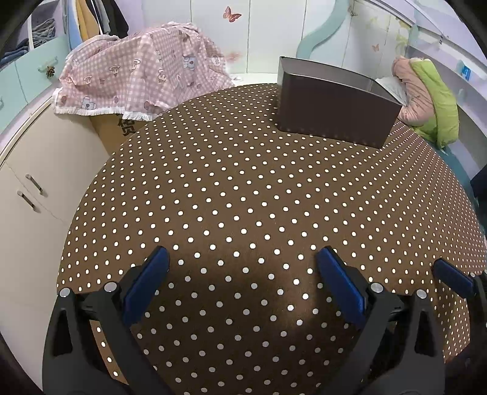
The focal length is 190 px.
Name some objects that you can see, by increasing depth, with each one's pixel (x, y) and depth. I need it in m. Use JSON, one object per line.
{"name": "dark brown box", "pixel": [324, 100], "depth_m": 0.157}
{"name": "cardboard box", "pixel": [113, 131], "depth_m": 0.718}

